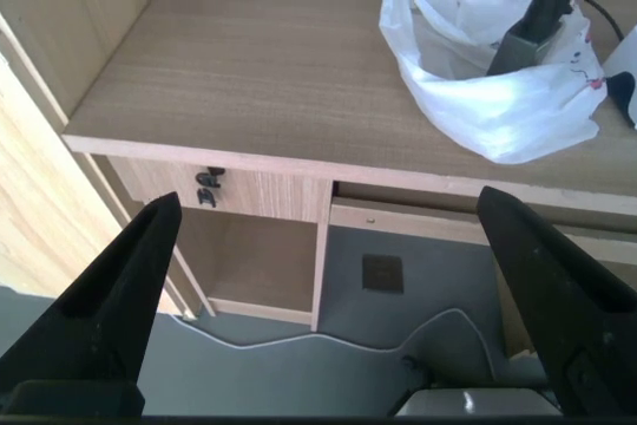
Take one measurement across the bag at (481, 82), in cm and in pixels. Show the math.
Actual size ≈ 20.8 cm
Edge pixels: (405, 82), (604, 82)
Apparent size = 604 − 405 = 199 px
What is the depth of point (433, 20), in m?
0.502
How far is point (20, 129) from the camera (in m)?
0.450
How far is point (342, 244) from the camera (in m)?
1.148
